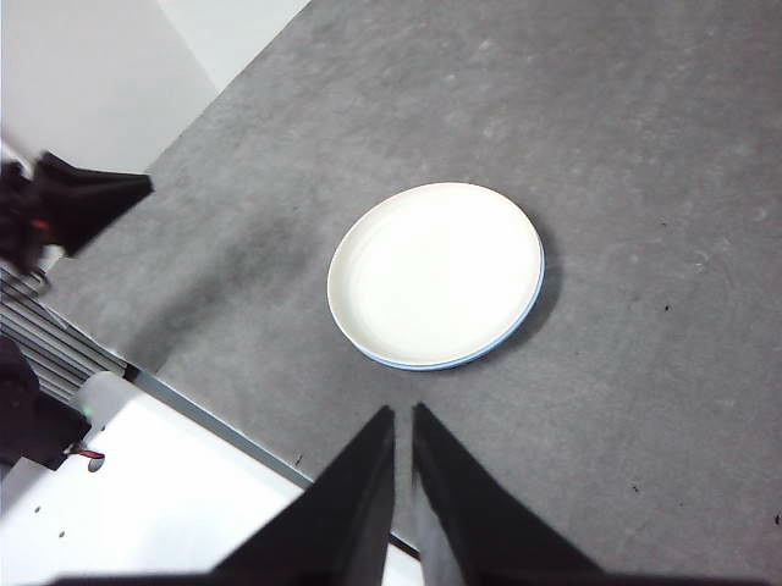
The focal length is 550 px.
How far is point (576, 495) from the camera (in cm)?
38.5
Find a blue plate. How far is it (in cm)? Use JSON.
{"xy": [519, 319], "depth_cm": 44.9}
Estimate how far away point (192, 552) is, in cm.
46.0
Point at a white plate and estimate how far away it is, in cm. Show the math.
Pixel: (434, 271)
Edges: (348, 339), (523, 212)
Size in pixels = √((523 − 348)² + (339 − 212)²) = 216 px
Real size ≈ 19.9 cm
Distance = focal length × real size ÷ size in pixels = 550 × 19.9 ÷ 216 = 50.7 cm
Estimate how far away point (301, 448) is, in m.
0.483
